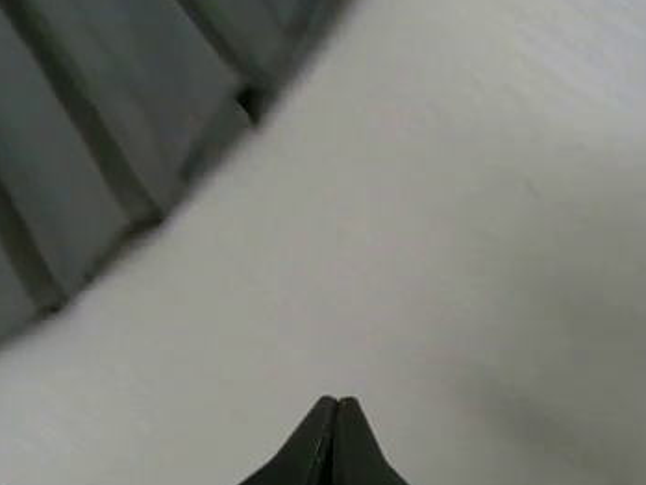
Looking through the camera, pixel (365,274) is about 26.6 centimeters away.
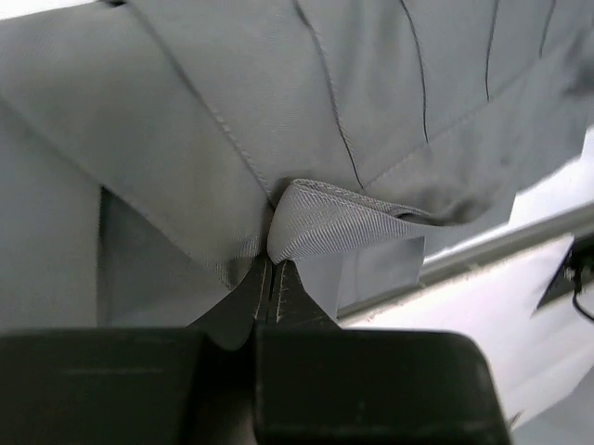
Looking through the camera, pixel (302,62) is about 16.5 centimeters away.
